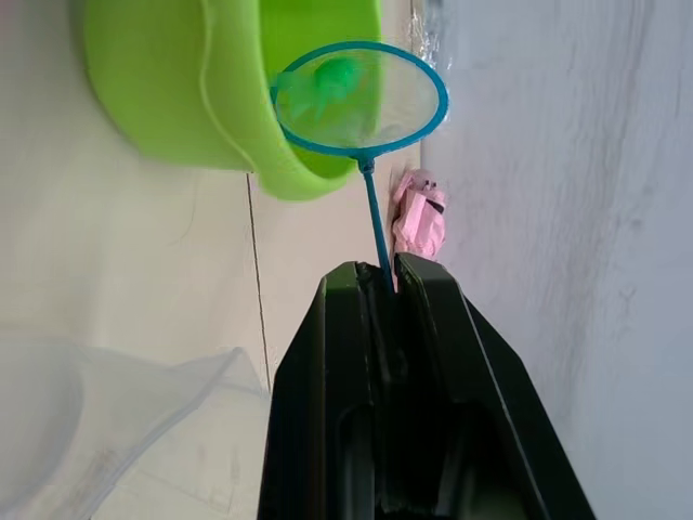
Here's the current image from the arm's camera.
Operator: how far away is the spot at pixel <644, 44> from the camera in this shot
Reply in plain English.
Robot: About 0.516m from the camera.
Operator: Please tell me the depth of the spot at pixel <116, 107> as seen from the camera. Reply in plain English.
Robot: About 0.171m.
Operator: I'd like the distance from the camera to the spot at pixel <105, 151>. Reply in plain English.
Robot: Looks like 0.182m.
Operator: Tell me the distance between the spot at pixel <651, 168> and the spot at pixel <644, 44>. Reply in plain English.
Robot: About 0.152m, straight-line.
Operator: Given the spot at pixel <306, 135> and the spot at pixel <665, 223>, return the one closer to the camera. Reply in plain English.
Robot: The closer one is the spot at pixel <306, 135>.
